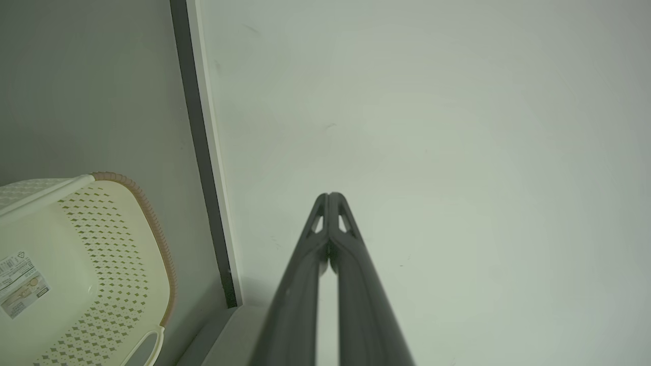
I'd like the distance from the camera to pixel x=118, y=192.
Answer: The camera sees pixel x=118, y=192 at a depth of 35.1 cm.
